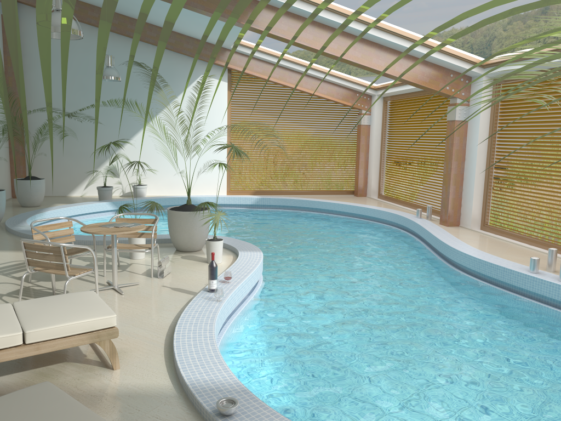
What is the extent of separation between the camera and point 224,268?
6574 millimetres

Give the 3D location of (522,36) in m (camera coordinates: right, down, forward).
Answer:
(8.04, -5.77, 16.11)

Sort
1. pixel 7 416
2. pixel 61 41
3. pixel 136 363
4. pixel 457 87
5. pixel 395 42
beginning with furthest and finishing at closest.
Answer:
pixel 457 87 → pixel 395 42 → pixel 136 363 → pixel 7 416 → pixel 61 41

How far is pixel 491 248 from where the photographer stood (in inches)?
323

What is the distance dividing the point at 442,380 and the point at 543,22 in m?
15.3

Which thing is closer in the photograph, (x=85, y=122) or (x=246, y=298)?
(x=246, y=298)

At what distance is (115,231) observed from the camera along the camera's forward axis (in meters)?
5.26

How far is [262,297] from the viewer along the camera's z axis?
619 cm

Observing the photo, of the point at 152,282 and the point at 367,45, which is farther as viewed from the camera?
the point at 367,45

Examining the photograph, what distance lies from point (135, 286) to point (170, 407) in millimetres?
2700

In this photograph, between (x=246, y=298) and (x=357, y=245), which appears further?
(x=357, y=245)

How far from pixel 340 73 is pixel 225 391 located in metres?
12.0

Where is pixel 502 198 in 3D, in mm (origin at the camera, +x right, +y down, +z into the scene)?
(4382, -244, 9607)

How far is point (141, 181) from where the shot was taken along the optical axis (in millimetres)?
13784

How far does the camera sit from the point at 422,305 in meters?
6.07

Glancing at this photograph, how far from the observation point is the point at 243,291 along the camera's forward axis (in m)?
5.76

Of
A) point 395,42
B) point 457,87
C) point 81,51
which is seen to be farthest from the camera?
point 81,51

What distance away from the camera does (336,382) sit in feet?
13.4

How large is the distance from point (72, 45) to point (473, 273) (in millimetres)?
11373

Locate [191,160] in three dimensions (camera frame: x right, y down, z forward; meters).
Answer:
(-2.57, -1.45, 14.01)

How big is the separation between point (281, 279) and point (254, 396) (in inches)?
149

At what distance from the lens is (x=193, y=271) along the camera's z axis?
6.40 meters

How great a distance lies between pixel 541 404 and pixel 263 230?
7.29m
